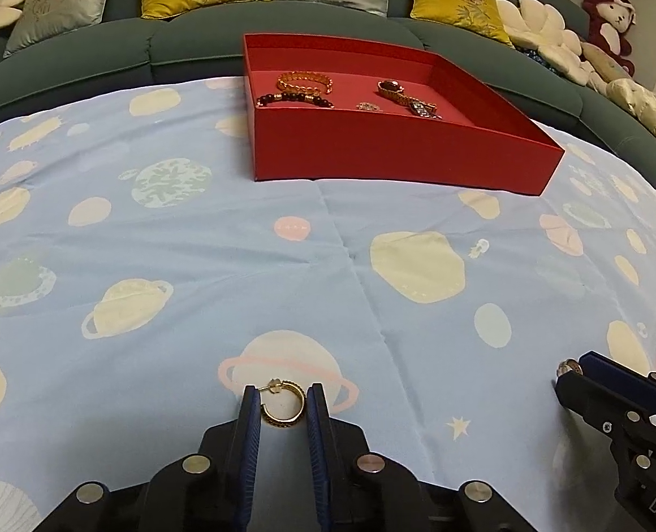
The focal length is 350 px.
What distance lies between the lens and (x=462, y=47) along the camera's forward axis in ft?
2.758

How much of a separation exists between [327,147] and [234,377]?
0.139m

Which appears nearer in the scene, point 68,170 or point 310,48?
point 68,170

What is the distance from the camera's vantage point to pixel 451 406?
0.129 meters

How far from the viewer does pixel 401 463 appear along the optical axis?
0.111m

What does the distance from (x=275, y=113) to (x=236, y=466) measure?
6.54 inches

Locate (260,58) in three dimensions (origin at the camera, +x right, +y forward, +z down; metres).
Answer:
(-0.068, 0.344, -0.239)

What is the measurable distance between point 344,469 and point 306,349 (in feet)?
0.224

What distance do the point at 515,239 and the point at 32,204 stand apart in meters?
0.331

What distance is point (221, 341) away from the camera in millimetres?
134

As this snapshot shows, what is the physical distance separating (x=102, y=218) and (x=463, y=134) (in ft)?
0.749

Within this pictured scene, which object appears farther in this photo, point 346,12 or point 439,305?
point 346,12

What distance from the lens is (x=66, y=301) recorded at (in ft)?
0.437

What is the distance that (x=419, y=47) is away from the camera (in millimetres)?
808

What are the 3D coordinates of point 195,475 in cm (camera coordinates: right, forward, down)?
(-2.8, 6.2, 4.5)

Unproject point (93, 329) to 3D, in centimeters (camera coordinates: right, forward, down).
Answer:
(-10.2, 12.7, 2.5)

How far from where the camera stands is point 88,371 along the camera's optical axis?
113 millimetres

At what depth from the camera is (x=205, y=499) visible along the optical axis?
0.193ft

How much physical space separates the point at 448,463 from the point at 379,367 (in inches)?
1.92

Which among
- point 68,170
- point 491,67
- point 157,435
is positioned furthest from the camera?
point 491,67

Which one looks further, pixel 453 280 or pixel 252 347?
pixel 453 280

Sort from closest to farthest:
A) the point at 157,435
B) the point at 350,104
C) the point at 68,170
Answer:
the point at 157,435 < the point at 68,170 < the point at 350,104

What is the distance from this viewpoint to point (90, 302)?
5.34 inches
